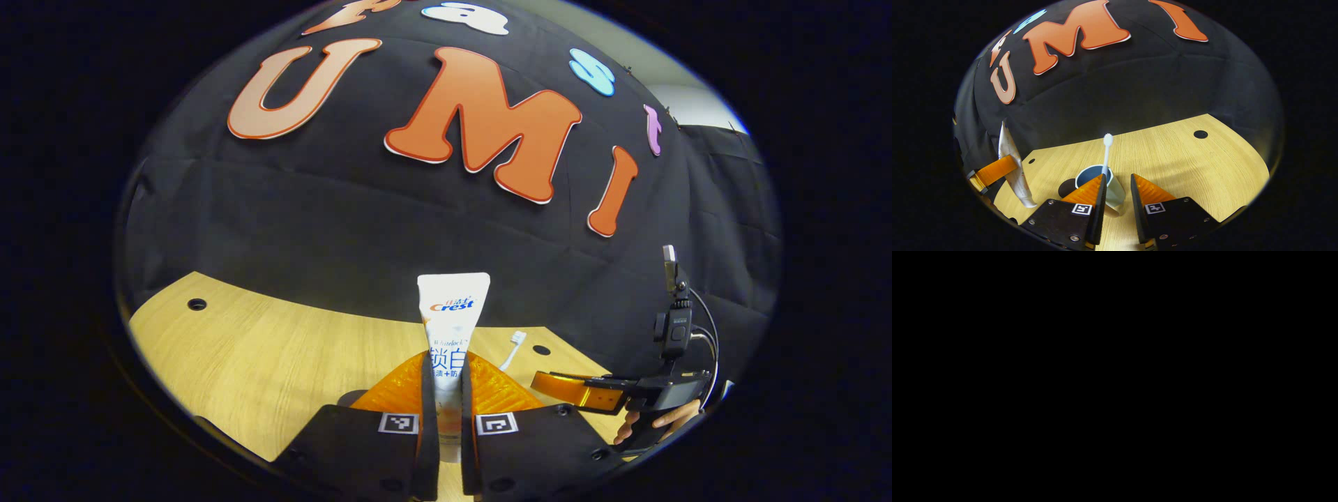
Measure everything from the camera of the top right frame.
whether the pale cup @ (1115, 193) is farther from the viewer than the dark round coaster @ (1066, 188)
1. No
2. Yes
1. No

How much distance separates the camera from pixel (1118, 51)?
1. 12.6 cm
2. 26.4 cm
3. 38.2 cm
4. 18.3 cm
2. 26.4 cm

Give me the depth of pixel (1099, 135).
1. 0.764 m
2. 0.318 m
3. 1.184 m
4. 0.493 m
4. 0.493 m

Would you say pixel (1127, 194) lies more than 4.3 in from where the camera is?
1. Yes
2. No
1. Yes

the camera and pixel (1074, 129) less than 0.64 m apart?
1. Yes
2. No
1. Yes

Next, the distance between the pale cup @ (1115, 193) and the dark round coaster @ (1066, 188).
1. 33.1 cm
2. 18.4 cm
2. 18.4 cm

